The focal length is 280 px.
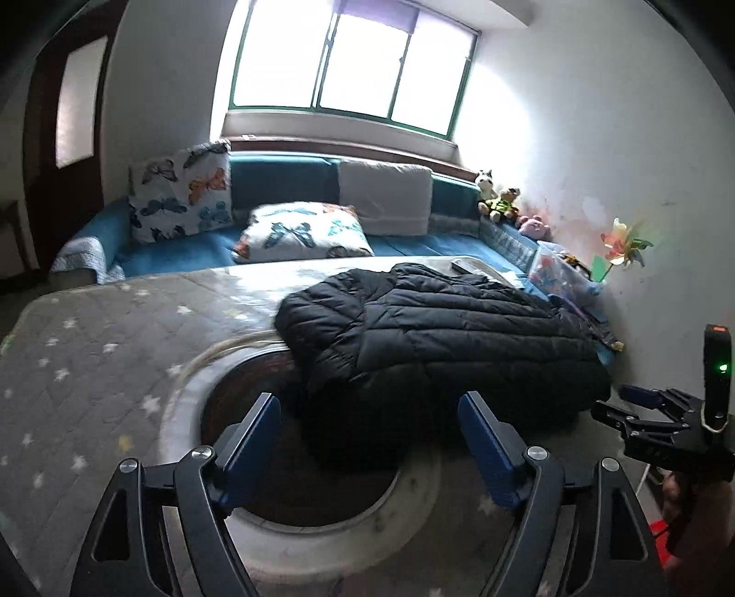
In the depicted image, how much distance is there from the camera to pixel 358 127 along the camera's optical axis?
2.200 metres

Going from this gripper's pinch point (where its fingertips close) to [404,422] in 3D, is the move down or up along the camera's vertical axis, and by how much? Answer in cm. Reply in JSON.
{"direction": "down", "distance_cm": 7.2}

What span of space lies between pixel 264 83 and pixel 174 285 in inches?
96.39

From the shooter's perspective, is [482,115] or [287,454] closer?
[287,454]

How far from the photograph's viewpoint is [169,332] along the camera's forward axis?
14.08 inches

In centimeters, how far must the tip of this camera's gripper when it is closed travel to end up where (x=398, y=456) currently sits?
18.6

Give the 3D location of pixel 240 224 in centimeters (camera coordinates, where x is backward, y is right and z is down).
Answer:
(-157.6, -80.3, -55.2)

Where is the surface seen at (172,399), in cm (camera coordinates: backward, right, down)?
(-26.0, -22.8, 10.1)

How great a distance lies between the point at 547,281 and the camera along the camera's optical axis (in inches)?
69.12

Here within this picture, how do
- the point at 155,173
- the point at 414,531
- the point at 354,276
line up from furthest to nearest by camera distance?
the point at 155,173
the point at 354,276
the point at 414,531

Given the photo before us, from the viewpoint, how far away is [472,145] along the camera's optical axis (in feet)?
8.284

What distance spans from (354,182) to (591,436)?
1.714m

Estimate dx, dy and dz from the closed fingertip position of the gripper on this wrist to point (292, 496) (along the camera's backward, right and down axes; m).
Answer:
(-0.087, -0.071, 0.138)

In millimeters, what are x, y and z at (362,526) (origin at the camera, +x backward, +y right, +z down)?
(-206, -5, 197)

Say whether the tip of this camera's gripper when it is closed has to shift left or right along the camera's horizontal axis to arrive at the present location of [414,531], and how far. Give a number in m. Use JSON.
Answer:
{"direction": "right", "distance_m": 0.044}

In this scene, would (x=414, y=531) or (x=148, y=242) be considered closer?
(x=414, y=531)

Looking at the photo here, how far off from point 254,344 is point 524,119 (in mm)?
2847

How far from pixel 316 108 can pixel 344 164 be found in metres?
1.155

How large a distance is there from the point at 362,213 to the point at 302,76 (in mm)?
1637

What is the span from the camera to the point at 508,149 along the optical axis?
2114mm

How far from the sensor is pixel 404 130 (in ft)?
7.736

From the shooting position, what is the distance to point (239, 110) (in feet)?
5.855

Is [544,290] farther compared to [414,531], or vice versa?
[544,290]

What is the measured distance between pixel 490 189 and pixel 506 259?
749 mm

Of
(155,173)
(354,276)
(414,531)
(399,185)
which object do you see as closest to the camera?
(414,531)

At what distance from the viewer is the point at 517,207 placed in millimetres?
2167

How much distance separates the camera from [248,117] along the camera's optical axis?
5.926 ft
